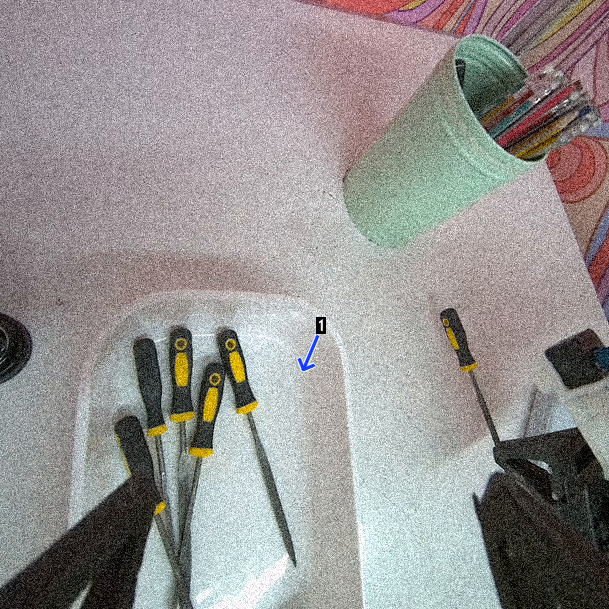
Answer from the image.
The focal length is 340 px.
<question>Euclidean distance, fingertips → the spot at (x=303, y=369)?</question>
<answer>19.7 cm.</answer>
